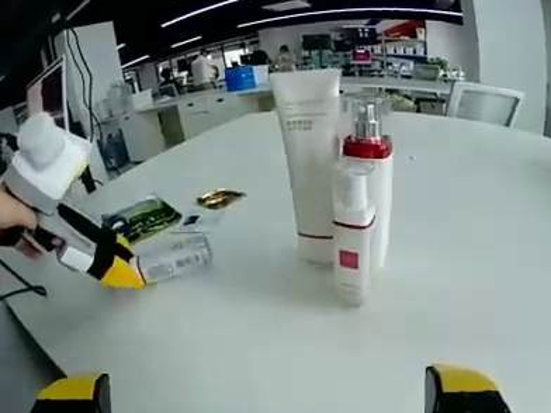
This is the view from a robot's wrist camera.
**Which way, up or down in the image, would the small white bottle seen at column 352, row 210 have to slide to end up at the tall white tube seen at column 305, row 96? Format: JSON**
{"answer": "up"}

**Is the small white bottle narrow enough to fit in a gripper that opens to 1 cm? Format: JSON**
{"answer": false}

